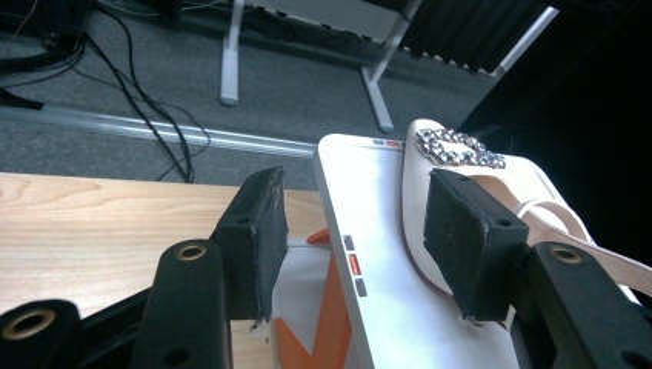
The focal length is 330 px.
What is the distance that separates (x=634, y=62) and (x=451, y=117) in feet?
3.21

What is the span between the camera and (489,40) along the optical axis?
2.34 meters

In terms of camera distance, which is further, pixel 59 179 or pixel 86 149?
pixel 86 149

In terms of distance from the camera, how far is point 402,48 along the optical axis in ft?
7.53

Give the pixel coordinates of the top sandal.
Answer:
[426,185]

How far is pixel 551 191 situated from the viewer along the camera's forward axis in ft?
1.03

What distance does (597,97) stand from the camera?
1148mm

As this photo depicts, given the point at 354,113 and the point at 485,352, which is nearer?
the point at 485,352

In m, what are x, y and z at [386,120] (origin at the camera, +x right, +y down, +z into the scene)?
(0.302, -0.321, 1.669)

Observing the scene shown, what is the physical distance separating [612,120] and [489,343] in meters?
1.31

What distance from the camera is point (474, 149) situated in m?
0.23

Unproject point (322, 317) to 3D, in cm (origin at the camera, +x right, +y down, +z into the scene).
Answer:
(-0.3, 8.2, 20.6)

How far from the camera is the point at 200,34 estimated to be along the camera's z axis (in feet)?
5.37

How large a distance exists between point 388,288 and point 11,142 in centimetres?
125.3

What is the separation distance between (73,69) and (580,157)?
1878 mm

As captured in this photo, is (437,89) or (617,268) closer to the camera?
(617,268)

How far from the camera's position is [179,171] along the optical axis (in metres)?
1.11

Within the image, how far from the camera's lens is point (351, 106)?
5.576 ft
